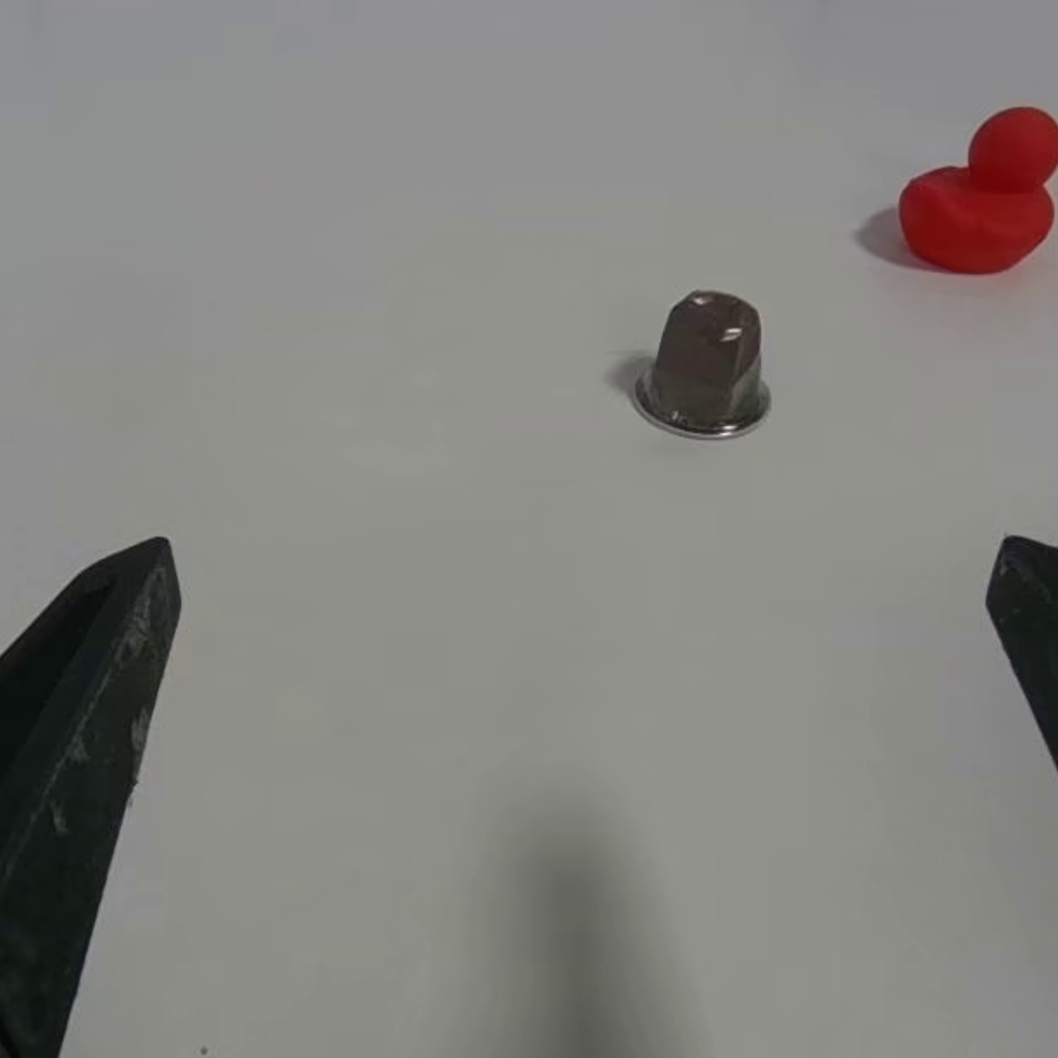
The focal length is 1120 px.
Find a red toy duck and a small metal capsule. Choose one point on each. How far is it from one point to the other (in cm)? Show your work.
Red toy duck: pixel (982, 197), depth ≈ 38.9 cm
Small metal capsule: pixel (705, 365), depth ≈ 32.2 cm
Offset in the image plane ≈ 13.3 cm
Depth offset = 38.9 − 32.2 = 6.7 cm
Total distance = √(offset in the image plane² + depth offset²) = √(13.3² + 6.7²) = 14.9 cm
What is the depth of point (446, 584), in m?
0.295
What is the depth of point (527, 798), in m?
0.251
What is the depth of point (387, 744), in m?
0.260
